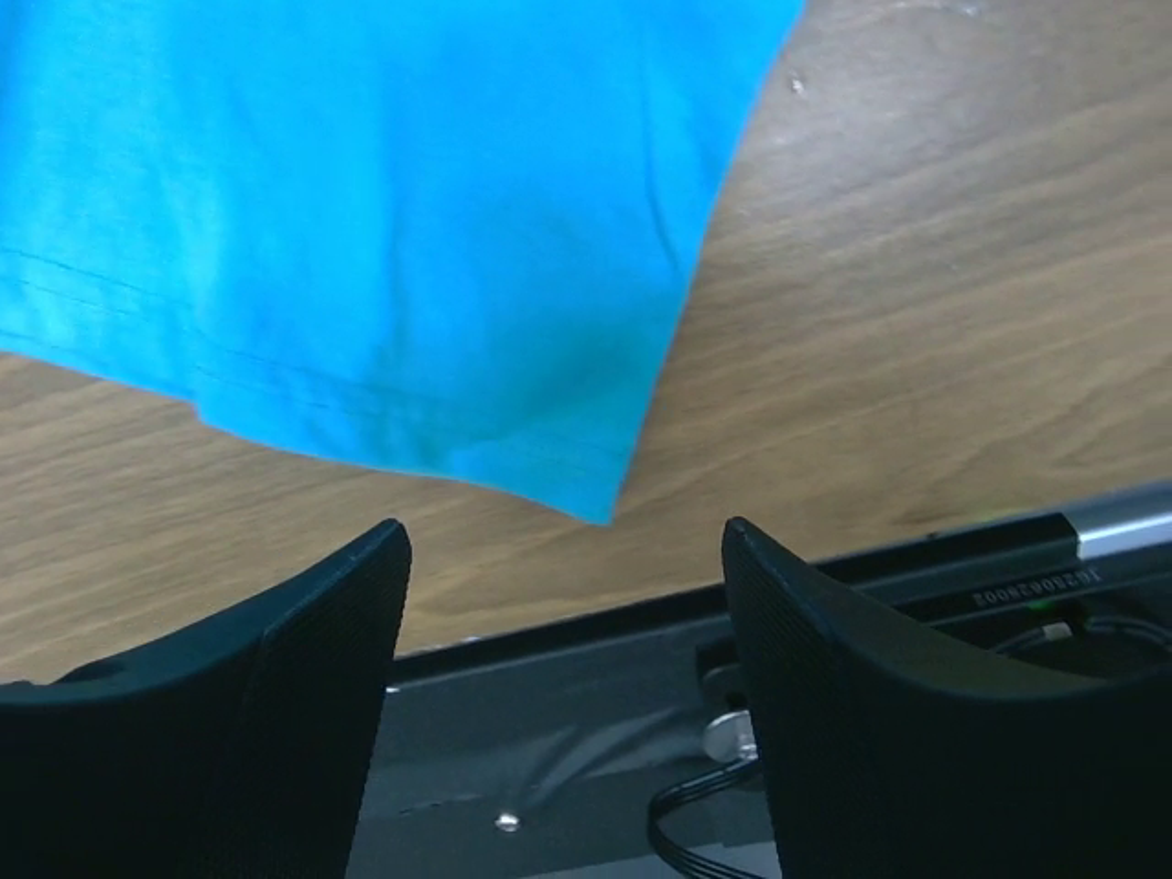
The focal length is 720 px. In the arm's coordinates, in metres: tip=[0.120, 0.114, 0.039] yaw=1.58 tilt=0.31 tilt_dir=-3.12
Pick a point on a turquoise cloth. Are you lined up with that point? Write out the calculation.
Turquoise cloth: pixel (392, 233)
Spot straight below the gripper: (565, 461)
Gap right in the picture ~ -0.033 m
Gap up in the picture ~ 0.056 m
Picture right, in the arm's axes = (cos(yaw), sin(yaw)) = (cos(1.58), sin(1.58)) = (-0.009, 1.000)
Picture up, in the arm's axes = (-sin(yaw), cos(yaw)) = (-1.000, -0.009)
Move = gap right * picture right + gap up * picture up = -0.033 * (-0.009, 1.000) + 0.056 * (-1.000, -0.009) = (-0.056, -0.034) m
Goal = tip + move = (0.120, 0.114) + (-0.056, -0.034) = (0.064, 0.080) m
Distance to move = sqrt((-0.056)**2 + (-0.034)**2) = 0.066 m
Lined up (within 0.02 m)? 0.066 >= 0.02, so no
